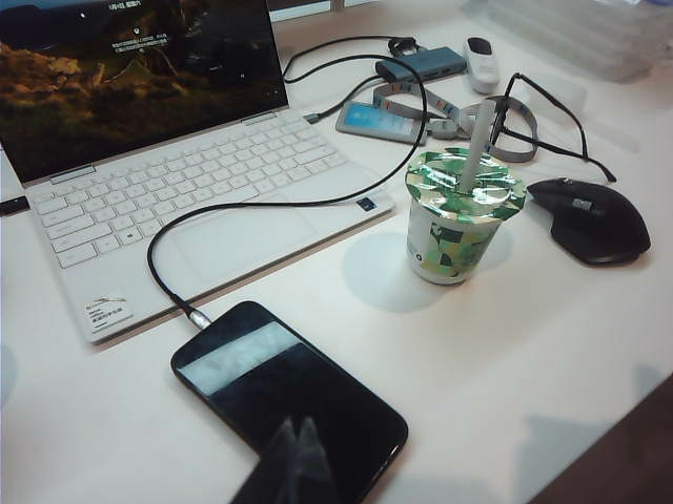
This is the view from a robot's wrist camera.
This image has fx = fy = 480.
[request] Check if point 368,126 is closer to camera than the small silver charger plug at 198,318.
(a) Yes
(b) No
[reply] b
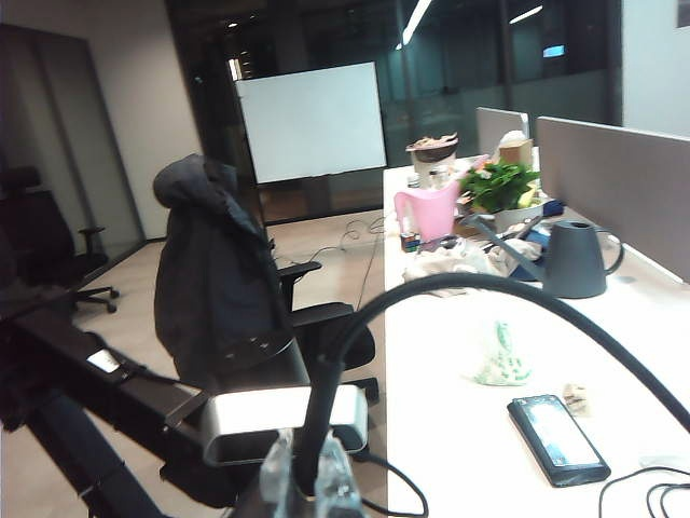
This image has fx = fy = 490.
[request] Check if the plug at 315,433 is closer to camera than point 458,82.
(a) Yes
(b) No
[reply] a
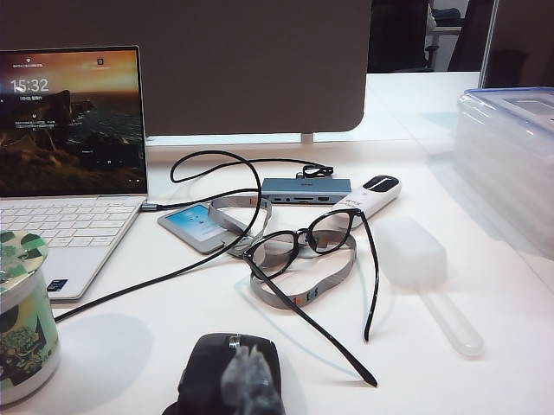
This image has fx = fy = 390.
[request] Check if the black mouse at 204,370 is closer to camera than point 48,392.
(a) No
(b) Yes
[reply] b
